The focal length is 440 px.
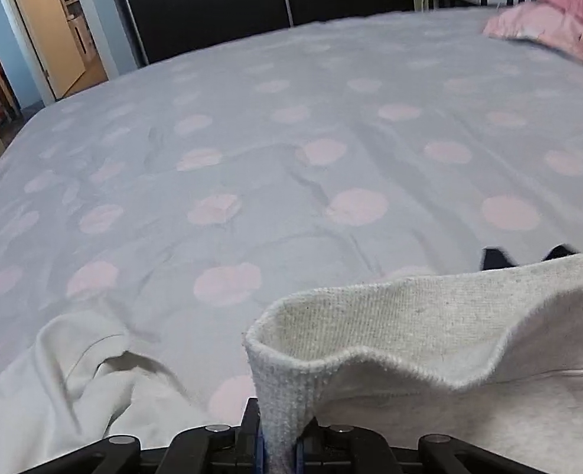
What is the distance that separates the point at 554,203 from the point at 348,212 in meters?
0.262

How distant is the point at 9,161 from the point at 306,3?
1643 millimetres

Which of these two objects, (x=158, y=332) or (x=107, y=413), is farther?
(x=158, y=332)

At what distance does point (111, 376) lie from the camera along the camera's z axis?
0.336 meters

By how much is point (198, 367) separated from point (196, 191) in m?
0.296

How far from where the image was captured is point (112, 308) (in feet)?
1.482

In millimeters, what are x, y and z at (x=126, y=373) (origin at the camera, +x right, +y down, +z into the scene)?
(-140, 112, 341)

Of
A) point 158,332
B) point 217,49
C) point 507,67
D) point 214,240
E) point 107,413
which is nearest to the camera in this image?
point 107,413

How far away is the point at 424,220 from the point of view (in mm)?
482

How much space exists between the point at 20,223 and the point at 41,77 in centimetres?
274.7

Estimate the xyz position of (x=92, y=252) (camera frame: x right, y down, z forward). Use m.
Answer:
(-0.262, 0.014, 0.543)

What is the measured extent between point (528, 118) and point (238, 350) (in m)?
0.605

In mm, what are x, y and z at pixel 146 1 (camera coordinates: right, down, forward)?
(-676, -1166, 1843)

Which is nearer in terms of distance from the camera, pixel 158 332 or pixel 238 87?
pixel 158 332

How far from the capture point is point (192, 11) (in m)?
1.931

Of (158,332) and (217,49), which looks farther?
(217,49)

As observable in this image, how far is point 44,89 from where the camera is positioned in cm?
276.5

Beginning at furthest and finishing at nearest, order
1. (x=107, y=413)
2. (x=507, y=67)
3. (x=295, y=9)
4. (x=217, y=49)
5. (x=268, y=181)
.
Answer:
(x=295, y=9), (x=217, y=49), (x=507, y=67), (x=268, y=181), (x=107, y=413)

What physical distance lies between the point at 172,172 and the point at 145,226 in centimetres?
13.2

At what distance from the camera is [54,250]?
56.7 centimetres

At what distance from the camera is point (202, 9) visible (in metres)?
1.936

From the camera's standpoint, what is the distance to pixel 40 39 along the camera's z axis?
8.812 feet

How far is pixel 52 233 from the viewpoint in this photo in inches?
23.75
